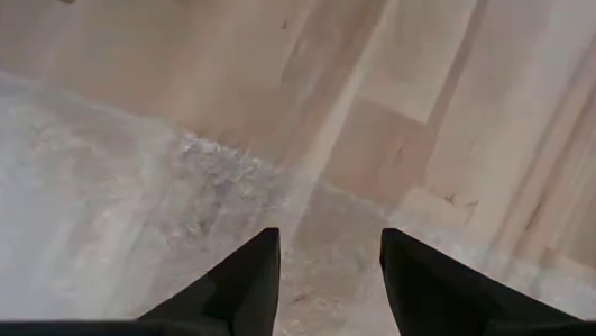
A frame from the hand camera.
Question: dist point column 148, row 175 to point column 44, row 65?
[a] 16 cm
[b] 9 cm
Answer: [b]

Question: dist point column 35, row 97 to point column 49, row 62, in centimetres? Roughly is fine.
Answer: 2 cm

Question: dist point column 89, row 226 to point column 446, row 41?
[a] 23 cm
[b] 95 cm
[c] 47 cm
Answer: [a]

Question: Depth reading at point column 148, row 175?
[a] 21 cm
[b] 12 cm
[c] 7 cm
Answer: [a]

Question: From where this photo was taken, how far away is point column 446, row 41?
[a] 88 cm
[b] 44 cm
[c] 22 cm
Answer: [c]

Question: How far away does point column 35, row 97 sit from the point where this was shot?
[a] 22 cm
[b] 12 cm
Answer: [a]

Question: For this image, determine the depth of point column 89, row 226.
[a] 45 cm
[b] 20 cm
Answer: [b]

